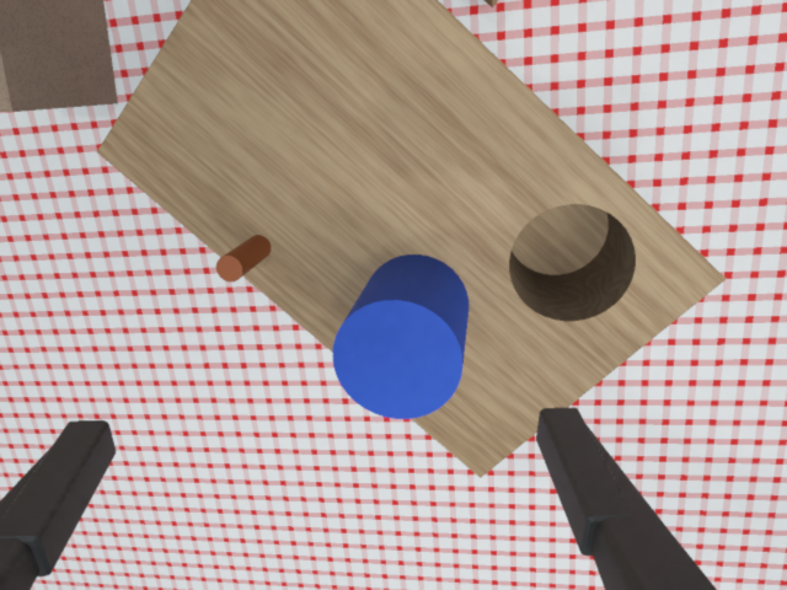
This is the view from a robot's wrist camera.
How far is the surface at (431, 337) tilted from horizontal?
0°
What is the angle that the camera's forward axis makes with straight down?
22°
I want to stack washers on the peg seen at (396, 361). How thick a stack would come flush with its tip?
4 cm
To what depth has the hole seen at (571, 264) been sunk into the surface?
5 cm
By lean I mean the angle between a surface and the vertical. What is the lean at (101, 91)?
0°
